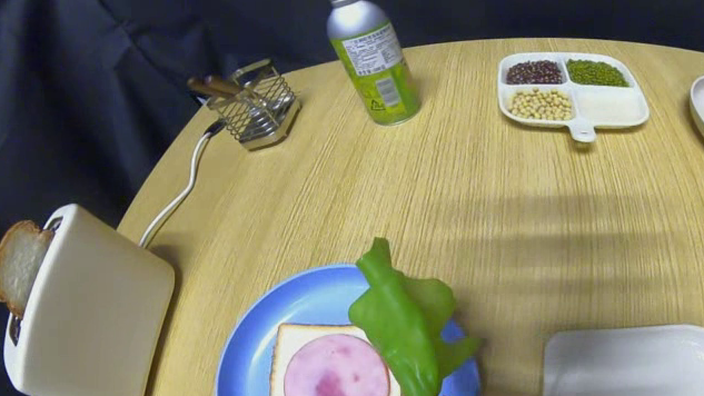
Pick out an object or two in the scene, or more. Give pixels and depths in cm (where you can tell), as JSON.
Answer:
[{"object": "leafy greens", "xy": [404, 324]}, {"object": "cream toaster", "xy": [87, 319]}, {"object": "small wire basket", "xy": [251, 104]}, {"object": "round wooden table", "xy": [549, 218], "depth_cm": 26.0}, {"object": "green-labelled metal bottle", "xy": [373, 57], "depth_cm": 34.5}, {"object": "blue plate", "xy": [247, 370], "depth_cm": 25.8}]

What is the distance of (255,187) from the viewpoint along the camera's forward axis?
1.488 feet

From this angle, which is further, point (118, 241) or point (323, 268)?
point (118, 241)

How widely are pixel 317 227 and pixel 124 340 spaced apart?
0.827ft

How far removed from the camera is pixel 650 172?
0.791 ft

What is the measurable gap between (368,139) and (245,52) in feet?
2.156

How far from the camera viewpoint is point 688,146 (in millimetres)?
236

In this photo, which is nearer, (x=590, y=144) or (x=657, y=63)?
(x=590, y=144)

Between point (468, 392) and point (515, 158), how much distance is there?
0.240m

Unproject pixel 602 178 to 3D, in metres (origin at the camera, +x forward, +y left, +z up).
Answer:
(0.261, -0.211, 0.028)

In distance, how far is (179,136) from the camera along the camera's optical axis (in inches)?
28.88

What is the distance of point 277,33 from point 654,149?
2.569 ft

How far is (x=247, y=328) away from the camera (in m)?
0.272

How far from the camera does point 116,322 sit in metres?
0.299

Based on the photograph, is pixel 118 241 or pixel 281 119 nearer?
pixel 118 241

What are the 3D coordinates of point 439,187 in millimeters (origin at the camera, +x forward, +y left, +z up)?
(330, -80, 12)

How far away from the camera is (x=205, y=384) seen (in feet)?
0.939

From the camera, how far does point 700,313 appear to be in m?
0.153
